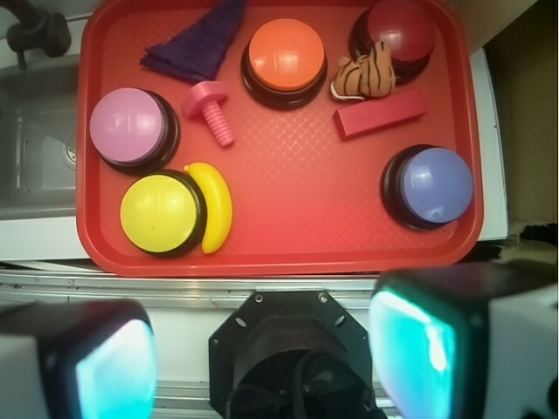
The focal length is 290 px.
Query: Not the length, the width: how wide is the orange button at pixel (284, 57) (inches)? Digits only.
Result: 2.8
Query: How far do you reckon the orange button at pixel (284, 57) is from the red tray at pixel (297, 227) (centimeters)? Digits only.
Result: 16.1
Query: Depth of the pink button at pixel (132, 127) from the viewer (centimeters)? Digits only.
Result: 26.0
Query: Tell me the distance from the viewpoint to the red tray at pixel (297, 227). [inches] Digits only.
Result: 11.4
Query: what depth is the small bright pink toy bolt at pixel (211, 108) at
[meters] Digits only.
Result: 0.271
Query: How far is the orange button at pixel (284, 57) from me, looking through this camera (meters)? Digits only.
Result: 0.260
